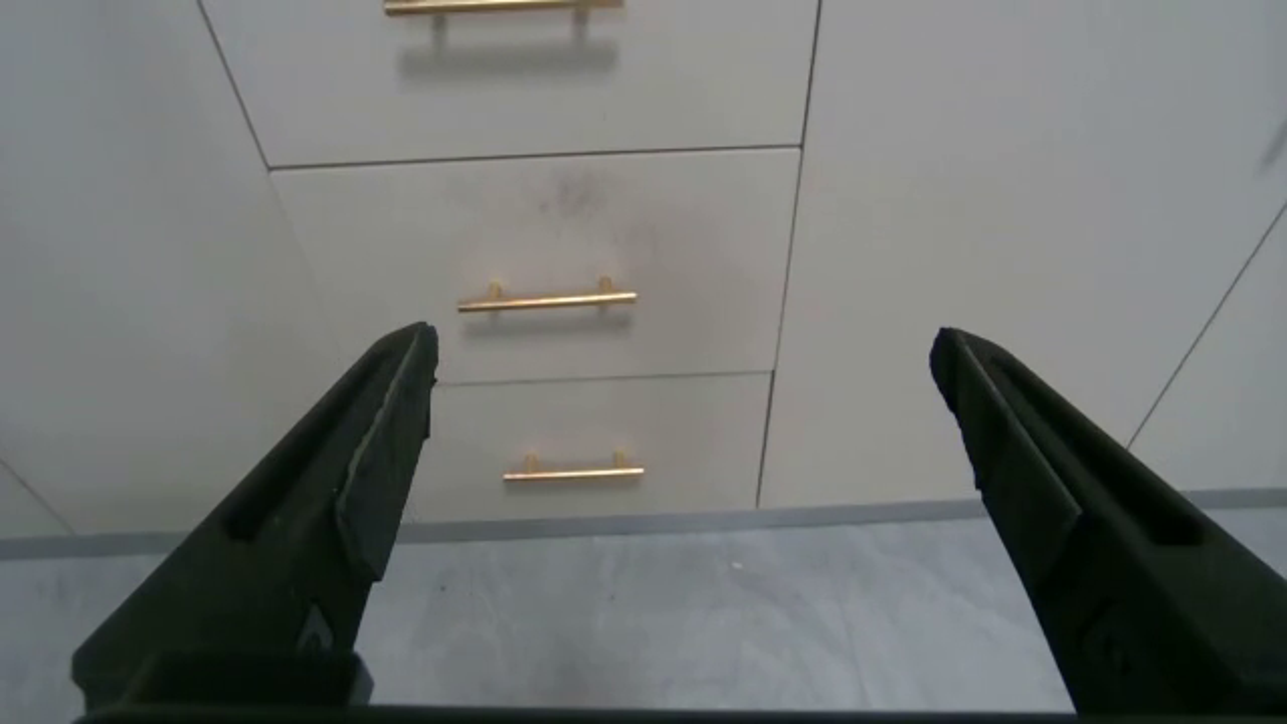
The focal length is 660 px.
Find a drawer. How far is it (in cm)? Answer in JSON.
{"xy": [668, 222], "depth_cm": 53.2}
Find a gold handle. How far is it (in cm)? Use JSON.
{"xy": [606, 298], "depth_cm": 55.9}
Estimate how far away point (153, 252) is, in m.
0.54
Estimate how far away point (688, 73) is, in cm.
45.6
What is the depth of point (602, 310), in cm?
58.9
